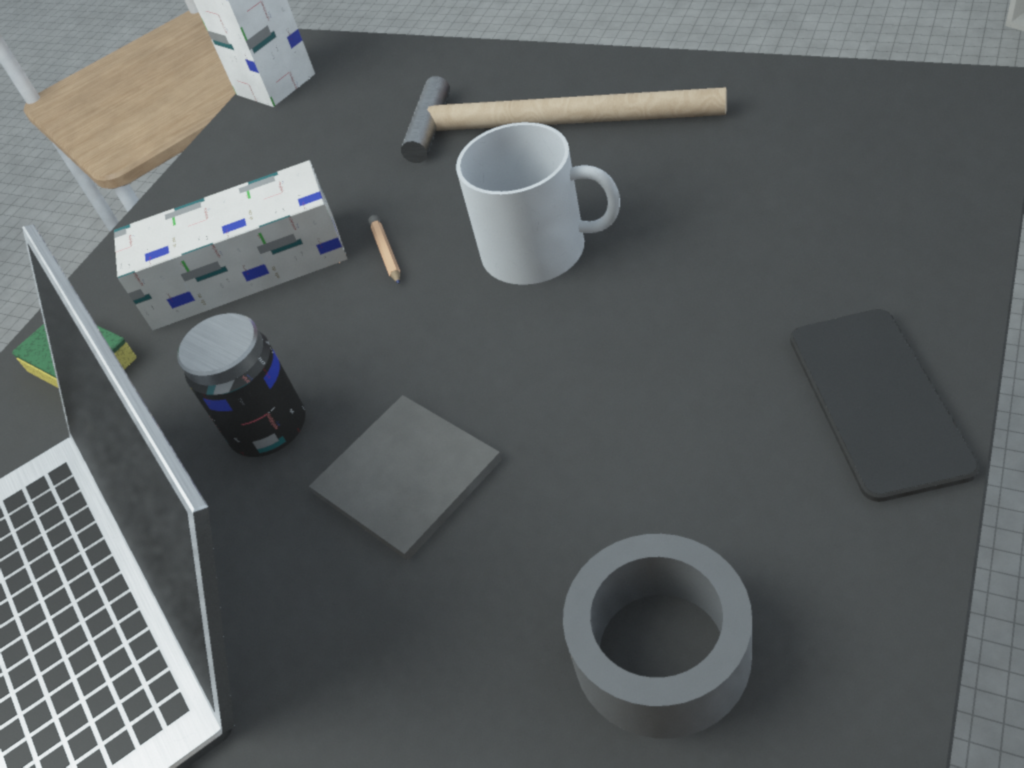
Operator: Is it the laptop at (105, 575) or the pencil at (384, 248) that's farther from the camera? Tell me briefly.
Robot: The pencil.
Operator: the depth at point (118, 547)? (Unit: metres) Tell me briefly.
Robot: About 0.713 metres.
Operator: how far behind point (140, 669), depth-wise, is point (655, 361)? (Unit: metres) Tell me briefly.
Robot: Approximately 0.107 metres.
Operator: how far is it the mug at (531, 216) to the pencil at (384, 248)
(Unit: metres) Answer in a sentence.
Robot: The distance is about 0.168 metres.
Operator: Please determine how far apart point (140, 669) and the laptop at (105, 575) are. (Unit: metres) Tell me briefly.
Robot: About 0.088 metres.
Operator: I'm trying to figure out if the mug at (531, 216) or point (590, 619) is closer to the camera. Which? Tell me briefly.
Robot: point (590, 619)
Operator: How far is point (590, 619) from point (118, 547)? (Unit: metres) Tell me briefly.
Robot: Straight line: 0.363 metres.
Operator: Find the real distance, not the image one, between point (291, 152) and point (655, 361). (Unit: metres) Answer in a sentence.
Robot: The distance is about 0.494 metres.
